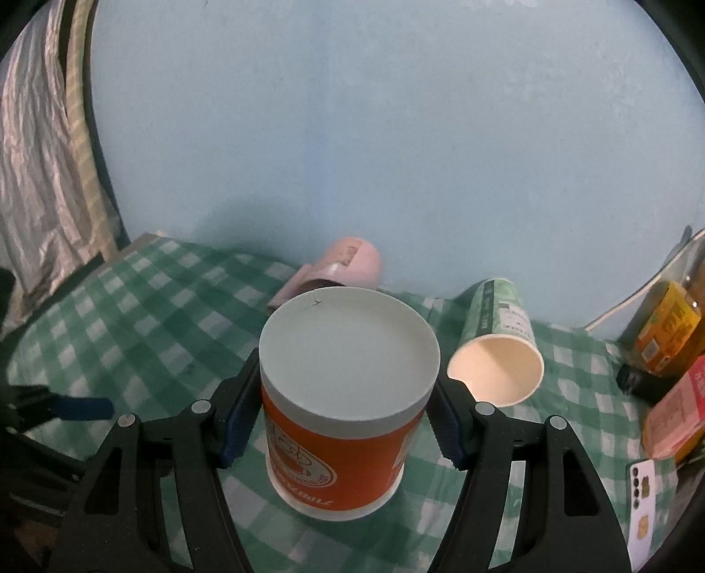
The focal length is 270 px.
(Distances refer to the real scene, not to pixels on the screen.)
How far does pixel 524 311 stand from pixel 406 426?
0.213 meters

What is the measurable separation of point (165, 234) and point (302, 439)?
20.23 inches

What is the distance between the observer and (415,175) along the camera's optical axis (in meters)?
0.262

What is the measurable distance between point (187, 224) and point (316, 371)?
433 mm

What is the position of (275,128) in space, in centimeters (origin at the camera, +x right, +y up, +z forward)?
(-7.8, 18.4, 27.3)

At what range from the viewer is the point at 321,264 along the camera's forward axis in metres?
0.258

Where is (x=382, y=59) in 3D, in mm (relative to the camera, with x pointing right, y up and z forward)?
(40, 223, 197)

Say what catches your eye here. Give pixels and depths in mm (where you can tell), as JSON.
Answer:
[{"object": "orange paper cup", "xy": [344, 423], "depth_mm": 68}, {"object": "green paper cup", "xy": [498, 348], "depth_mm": 247}, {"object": "phone", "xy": [643, 485]}, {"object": "green checked cloth", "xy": [132, 318], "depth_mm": 265}]

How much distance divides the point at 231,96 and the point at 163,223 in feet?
0.937

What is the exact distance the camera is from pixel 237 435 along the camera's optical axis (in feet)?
0.238

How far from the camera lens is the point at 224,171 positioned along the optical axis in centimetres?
32.4

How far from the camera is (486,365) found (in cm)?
24.4

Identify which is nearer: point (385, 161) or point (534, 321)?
point (385, 161)

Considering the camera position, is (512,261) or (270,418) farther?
(512,261)

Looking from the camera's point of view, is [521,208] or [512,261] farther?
[512,261]

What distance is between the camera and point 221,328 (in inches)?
10.71

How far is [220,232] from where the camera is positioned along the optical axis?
1.279 ft

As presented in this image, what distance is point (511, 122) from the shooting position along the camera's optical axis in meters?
0.193
